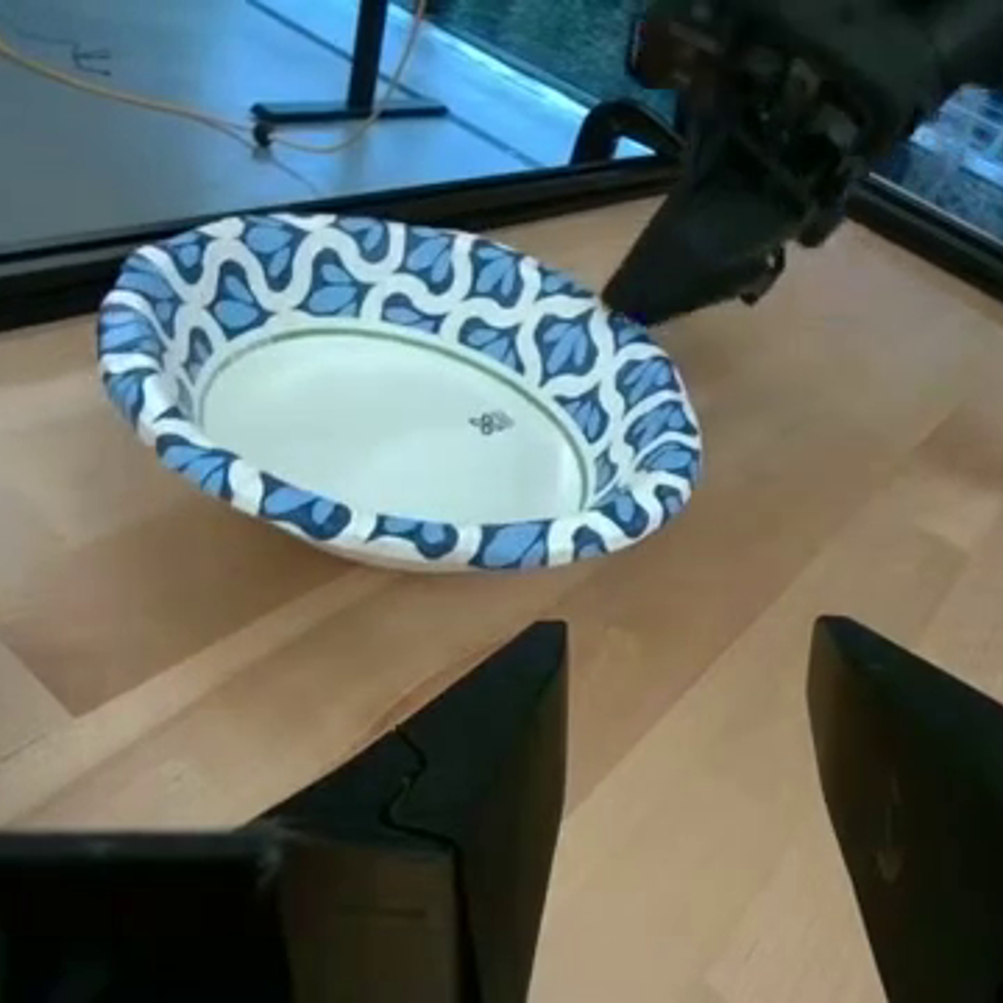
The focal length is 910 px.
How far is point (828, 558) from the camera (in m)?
0.336
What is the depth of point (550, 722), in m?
0.091
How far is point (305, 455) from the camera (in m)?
0.278
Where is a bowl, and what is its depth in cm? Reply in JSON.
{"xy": [383, 380], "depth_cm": 31.5}
